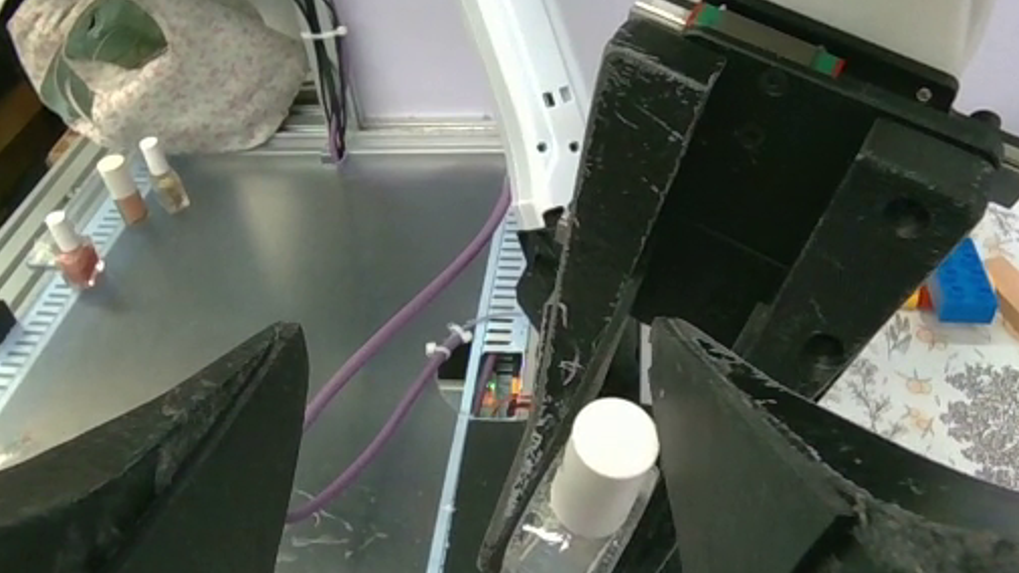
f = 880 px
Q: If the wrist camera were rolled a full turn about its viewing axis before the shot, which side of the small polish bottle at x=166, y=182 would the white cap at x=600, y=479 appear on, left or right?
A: right
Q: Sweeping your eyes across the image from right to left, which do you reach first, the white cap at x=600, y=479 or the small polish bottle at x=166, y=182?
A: the white cap
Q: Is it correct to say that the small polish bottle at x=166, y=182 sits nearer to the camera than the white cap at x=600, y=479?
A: no
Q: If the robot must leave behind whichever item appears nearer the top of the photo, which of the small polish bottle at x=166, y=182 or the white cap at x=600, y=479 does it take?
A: the white cap
